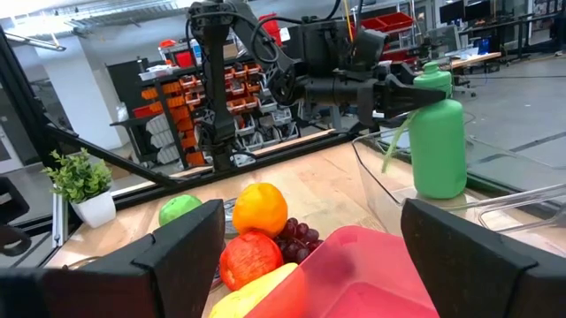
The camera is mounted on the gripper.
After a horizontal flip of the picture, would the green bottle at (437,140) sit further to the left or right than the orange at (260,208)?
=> left
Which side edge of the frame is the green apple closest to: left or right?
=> left
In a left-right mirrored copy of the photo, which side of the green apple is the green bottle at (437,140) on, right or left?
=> left
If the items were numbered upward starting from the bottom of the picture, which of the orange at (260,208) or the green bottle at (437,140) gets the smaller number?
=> the orange
